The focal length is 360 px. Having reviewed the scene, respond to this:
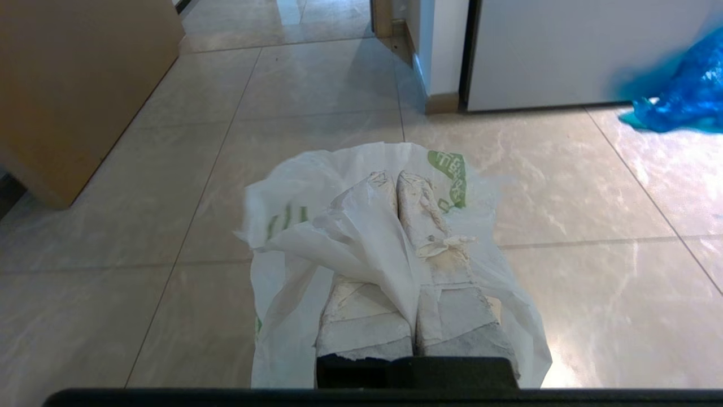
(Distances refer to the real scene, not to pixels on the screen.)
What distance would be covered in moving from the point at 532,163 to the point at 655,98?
21.17 inches

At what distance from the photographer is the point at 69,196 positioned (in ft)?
3.540

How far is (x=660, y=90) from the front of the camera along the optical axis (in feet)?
3.820

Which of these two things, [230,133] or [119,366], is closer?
[119,366]

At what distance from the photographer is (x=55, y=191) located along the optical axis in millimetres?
1034

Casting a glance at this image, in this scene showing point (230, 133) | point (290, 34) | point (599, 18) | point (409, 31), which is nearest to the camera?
point (599, 18)

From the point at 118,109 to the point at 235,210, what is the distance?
0.701 m

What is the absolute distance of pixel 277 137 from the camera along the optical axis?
4.054ft

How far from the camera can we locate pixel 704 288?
76.3 cm

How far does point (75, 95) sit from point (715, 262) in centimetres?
178.3

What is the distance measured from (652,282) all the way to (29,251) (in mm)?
1544

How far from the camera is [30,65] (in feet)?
3.227

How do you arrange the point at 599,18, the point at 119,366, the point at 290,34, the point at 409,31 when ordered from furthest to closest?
1. the point at 290,34
2. the point at 409,31
3. the point at 599,18
4. the point at 119,366

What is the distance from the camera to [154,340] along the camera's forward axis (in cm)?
77.6

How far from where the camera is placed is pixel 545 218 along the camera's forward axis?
0.913m

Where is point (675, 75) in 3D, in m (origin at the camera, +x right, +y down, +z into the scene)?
(0.984, -0.404, 1.121)

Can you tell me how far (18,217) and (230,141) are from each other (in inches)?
25.41

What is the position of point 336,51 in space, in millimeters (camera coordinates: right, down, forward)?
(-114, -697, 1644)

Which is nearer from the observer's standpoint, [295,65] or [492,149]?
[492,149]

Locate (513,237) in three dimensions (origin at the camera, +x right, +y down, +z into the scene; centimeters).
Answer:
(37.0, 7.9, 88.3)

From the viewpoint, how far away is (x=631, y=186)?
0.964 m

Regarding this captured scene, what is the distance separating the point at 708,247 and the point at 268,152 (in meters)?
1.194

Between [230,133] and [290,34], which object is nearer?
[230,133]
